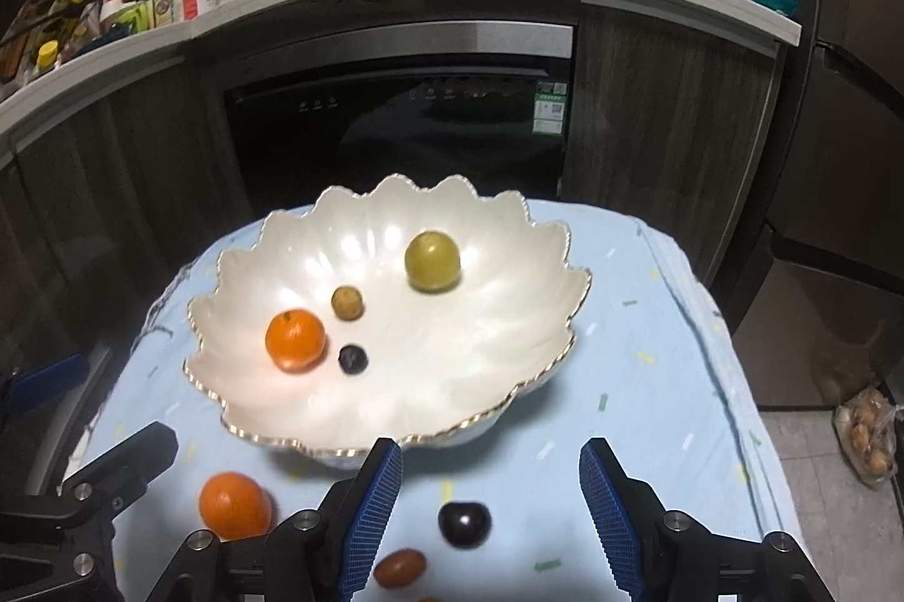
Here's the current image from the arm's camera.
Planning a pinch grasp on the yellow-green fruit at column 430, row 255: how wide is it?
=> 4.4 centimeters
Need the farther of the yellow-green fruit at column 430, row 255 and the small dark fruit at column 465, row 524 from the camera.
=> The yellow-green fruit
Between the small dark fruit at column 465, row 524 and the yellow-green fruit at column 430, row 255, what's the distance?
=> 19.9 centimeters
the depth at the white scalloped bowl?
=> 26.9 centimeters
